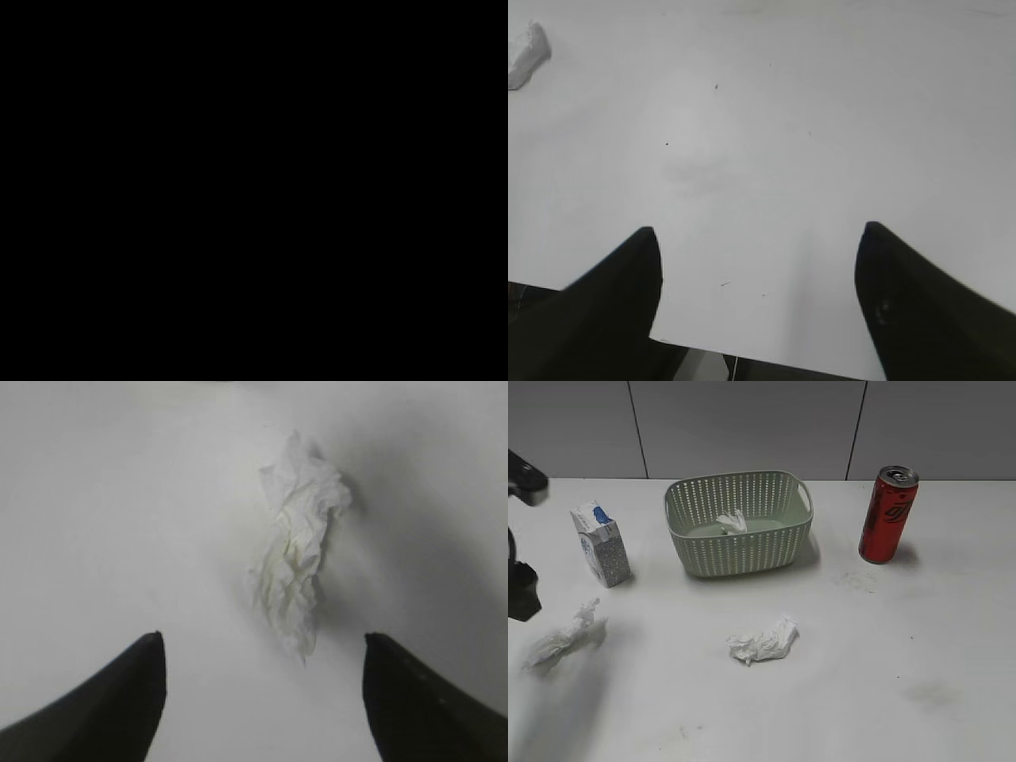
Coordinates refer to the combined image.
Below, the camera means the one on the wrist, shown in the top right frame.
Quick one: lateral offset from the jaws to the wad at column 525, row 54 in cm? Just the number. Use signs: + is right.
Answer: -18.9
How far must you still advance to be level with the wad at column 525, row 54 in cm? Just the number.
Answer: 24.3
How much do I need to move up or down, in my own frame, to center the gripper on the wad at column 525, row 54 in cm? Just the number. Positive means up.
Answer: +3.1
